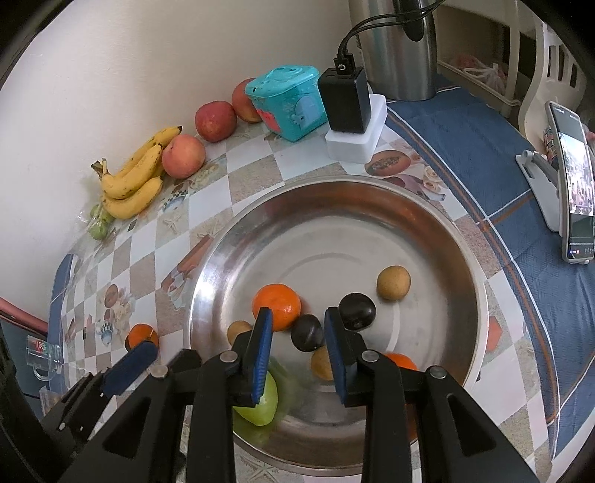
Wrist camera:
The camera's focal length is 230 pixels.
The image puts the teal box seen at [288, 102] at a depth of 21.7 cm.
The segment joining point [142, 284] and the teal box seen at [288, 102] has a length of 29.5 cm.
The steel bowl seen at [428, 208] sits 14.8 cm from the camera.
